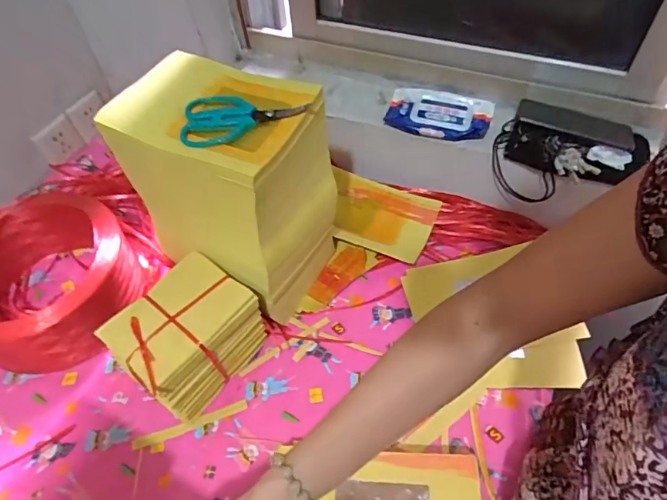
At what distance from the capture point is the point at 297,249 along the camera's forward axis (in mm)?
624

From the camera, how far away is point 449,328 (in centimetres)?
35.9

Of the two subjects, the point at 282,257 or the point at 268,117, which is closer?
the point at 268,117

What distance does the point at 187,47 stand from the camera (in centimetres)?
88.7

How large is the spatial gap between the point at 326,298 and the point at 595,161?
442mm

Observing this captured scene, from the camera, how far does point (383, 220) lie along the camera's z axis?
2.607 feet

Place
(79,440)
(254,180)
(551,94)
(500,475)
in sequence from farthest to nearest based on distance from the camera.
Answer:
(551,94) > (79,440) > (500,475) > (254,180)

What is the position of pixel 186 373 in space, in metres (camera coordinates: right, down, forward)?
(-0.180, 0.151, 0.558)

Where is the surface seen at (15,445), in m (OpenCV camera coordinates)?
(-0.438, 0.269, 0.631)

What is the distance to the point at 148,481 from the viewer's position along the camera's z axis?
1.952ft

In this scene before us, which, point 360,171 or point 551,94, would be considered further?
point 360,171

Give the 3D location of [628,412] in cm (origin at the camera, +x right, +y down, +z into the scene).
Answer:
(16.0, 8.9, 24.9)

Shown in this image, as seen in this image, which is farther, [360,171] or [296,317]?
[360,171]

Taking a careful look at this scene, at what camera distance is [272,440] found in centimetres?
61.0

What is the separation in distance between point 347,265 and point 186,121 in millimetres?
334

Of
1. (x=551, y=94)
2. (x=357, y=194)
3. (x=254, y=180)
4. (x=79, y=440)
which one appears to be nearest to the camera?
(x=254, y=180)

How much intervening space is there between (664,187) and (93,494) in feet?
2.257

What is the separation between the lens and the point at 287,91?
57.4 cm

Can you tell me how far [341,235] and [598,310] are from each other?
47.9cm

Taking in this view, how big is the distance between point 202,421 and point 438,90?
0.643 m

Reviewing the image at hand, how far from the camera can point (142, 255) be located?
2.594ft

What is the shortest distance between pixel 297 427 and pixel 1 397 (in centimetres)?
44.1

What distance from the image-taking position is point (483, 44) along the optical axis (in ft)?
2.327
